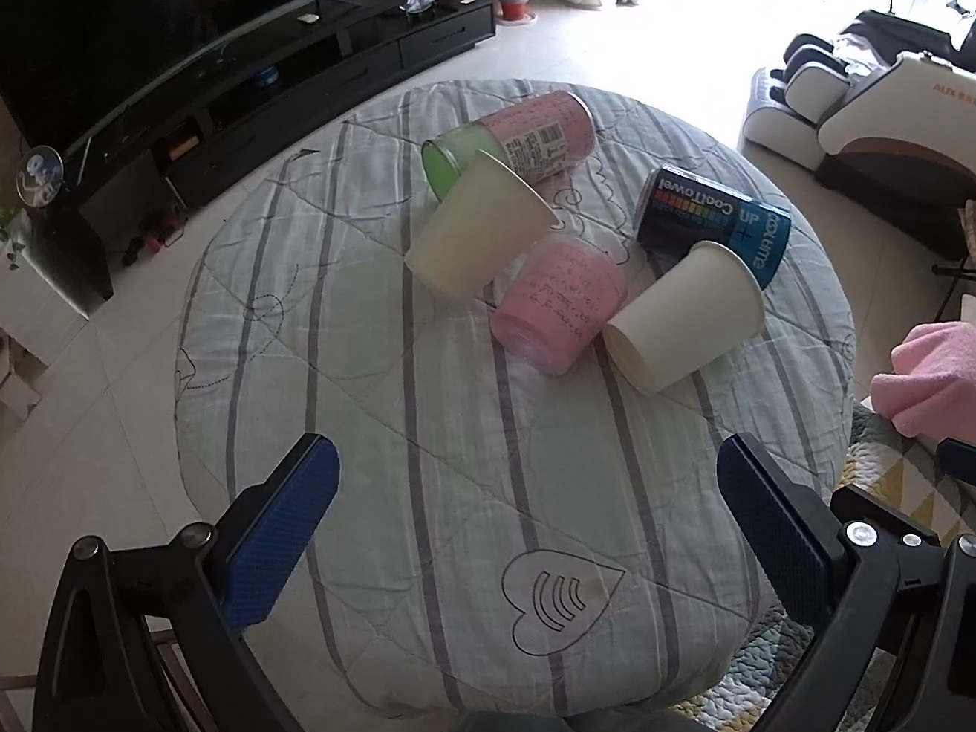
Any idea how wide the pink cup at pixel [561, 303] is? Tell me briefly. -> That'd be about 0.06 m.
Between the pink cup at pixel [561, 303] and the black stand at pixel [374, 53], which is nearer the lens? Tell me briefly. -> Going with the pink cup.
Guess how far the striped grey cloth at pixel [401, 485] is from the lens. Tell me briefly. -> Roughly 0.25 m.
